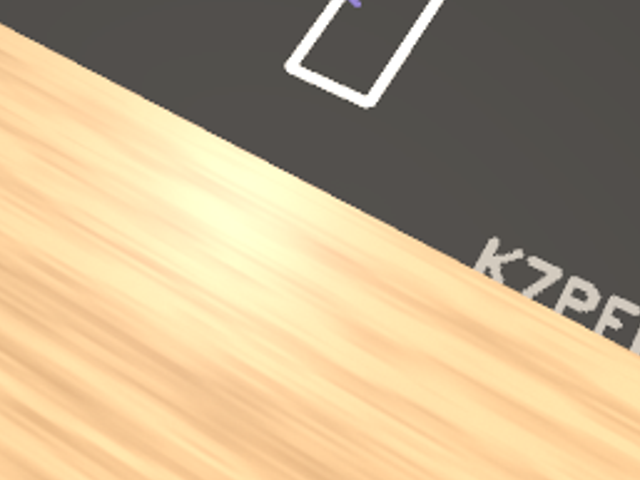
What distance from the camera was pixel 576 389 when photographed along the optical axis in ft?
0.689

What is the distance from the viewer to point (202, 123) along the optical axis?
10.04 inches

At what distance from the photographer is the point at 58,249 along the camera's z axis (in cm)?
24.2

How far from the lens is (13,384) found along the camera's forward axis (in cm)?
22.7

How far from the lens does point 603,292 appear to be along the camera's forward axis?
22.0 centimetres
